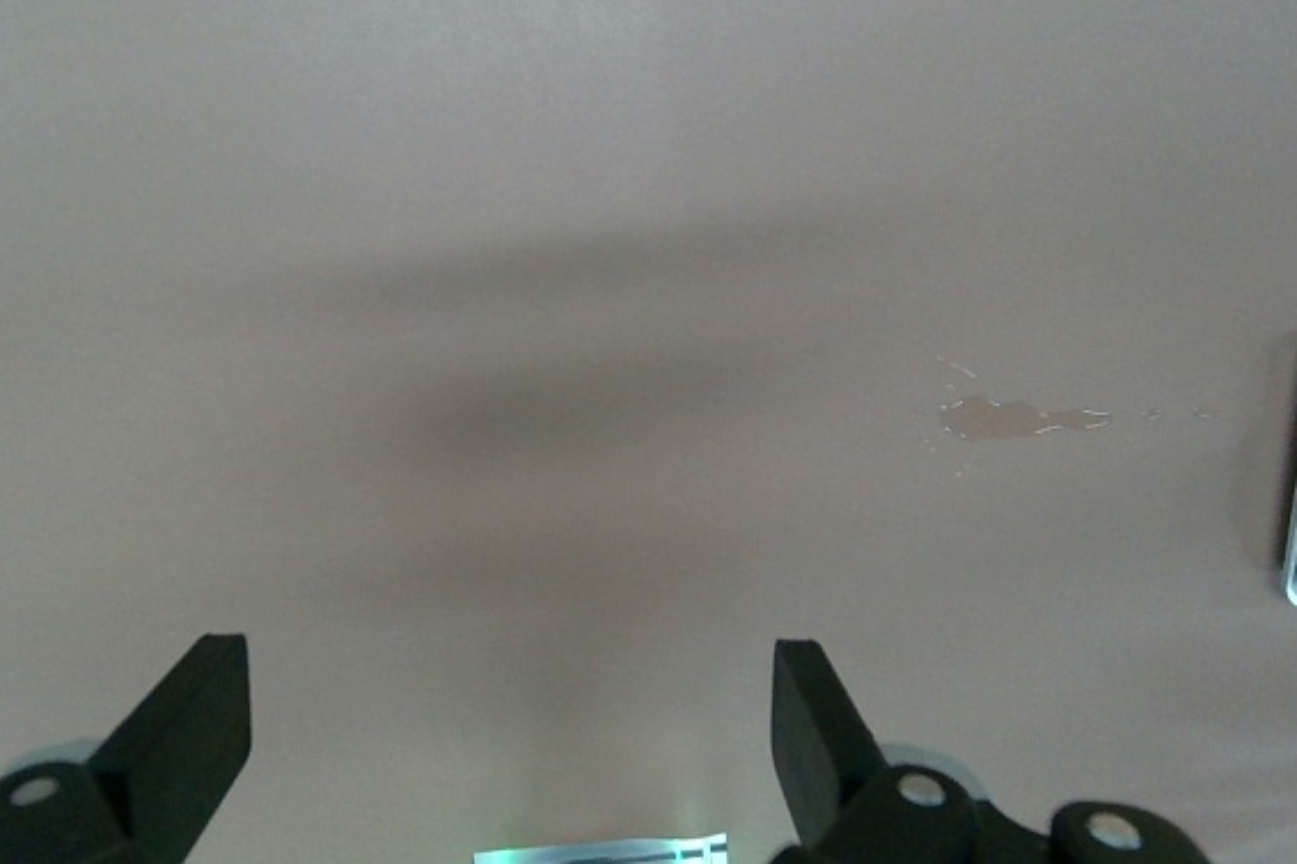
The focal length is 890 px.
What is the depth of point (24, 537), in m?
0.597
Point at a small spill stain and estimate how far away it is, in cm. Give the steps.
Position in the image: (979, 418)
Opposite edges: (940, 417), (1107, 417)
Size in pixels = 1107 − 940 = 167 px
True size ≈ 11.2 cm
Distance = focal length × true size ÷ size in pixels = 890 × 11.2 ÷ 167 = 59.7 cm
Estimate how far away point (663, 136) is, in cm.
52.7
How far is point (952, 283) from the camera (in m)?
0.555
